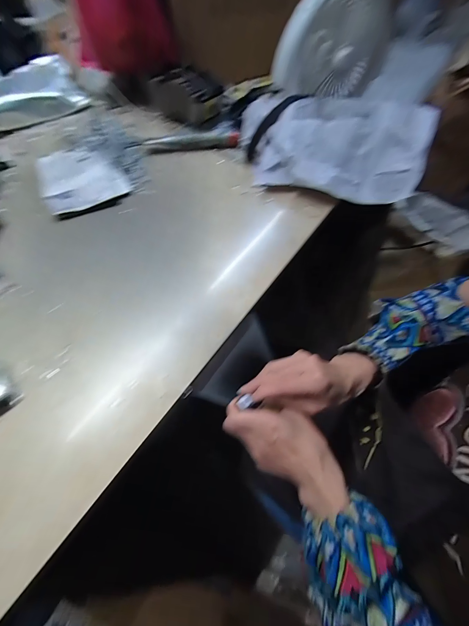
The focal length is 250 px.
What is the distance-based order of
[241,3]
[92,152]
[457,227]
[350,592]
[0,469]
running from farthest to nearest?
[457,227], [241,3], [92,152], [0,469], [350,592]

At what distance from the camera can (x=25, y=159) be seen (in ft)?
1.754

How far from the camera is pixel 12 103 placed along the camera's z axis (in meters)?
0.551

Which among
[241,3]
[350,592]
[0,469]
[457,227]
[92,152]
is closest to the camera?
[350,592]

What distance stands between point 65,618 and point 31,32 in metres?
1.236

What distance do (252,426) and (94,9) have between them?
2.841ft

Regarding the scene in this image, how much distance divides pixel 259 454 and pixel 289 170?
1.591 feet

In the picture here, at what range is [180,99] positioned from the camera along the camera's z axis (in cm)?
55.4

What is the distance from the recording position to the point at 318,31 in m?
0.526

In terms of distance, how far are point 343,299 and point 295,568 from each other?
83.6cm

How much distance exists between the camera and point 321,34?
0.536 m

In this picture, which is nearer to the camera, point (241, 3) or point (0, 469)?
point (0, 469)

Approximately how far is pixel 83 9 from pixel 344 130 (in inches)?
24.08

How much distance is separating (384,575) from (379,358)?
0.206 metres

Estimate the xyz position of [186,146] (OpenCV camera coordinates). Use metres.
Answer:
(-0.106, -0.367, 0.555)

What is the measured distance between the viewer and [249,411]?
291mm

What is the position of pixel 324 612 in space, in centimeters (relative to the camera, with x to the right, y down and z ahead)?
(8.1, 27.1, 22.7)

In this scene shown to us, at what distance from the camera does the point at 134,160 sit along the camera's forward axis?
1.706ft

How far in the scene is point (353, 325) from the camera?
3.097ft

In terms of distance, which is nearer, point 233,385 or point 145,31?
point 233,385

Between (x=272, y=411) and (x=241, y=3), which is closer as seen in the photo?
(x=272, y=411)

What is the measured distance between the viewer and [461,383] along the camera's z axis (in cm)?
25.0

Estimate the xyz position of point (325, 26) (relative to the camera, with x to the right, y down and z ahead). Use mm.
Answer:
(190, -595, 522)
